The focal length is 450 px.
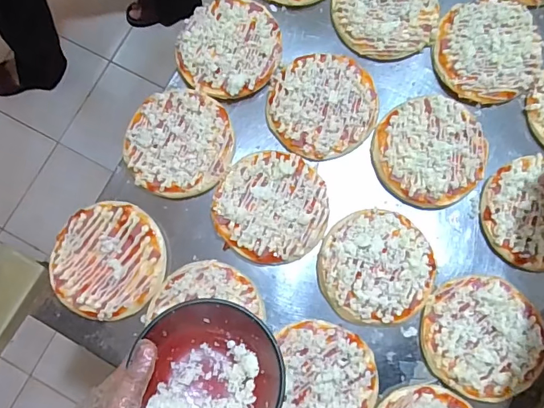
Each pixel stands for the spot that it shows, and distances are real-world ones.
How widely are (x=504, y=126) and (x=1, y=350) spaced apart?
4.518ft

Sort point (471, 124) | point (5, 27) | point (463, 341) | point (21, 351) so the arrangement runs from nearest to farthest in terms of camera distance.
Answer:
point (463, 341) → point (471, 124) → point (5, 27) → point (21, 351)

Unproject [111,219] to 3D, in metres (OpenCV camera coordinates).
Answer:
(-0.214, 0.021, 0.597)

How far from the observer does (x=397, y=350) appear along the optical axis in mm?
573

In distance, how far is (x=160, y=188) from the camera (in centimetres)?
60.1

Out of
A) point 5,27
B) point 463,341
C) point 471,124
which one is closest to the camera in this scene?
point 463,341

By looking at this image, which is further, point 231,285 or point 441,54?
point 441,54

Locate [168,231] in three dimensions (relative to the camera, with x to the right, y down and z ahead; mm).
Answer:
(-140, 37, 609)

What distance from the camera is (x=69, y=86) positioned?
1.452 meters

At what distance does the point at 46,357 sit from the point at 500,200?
4.147 ft

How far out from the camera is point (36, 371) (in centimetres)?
129.1

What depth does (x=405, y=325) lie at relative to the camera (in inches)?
22.83

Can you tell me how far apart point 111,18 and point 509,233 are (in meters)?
1.413

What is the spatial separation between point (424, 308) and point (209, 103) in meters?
0.393

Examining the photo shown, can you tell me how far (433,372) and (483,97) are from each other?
37.3cm

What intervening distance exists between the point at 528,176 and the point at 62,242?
619 mm

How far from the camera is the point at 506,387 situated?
0.545 m

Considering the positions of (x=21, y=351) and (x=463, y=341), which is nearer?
(x=463, y=341)

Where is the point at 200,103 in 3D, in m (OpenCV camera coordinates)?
(-0.098, -0.138, 0.616)

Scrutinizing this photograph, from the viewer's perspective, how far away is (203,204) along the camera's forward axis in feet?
1.969

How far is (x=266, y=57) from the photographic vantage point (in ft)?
2.067

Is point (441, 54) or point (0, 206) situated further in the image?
point (0, 206)

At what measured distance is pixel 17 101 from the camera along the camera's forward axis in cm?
144.6
